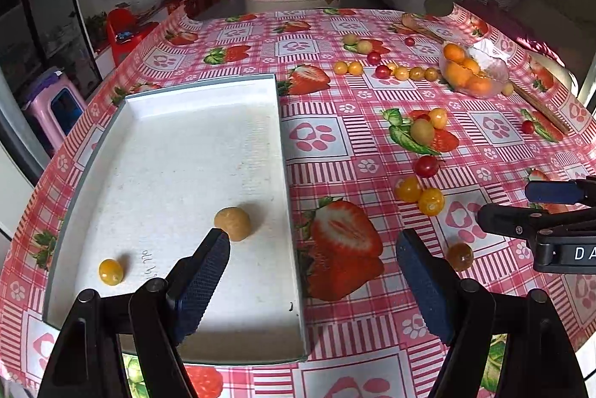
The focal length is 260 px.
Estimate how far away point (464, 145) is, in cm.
26.6
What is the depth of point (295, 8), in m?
1.523
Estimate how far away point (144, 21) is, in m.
1.874
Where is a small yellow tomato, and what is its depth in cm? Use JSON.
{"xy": [111, 272], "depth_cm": 14.3}
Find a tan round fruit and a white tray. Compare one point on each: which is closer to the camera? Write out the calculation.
Tan round fruit: pixel (232, 224), depth: about 17.7 cm
White tray: pixel (160, 142), depth: about 26.4 cm
Comparison: 17.7 < 26.4
Closer: tan round fruit
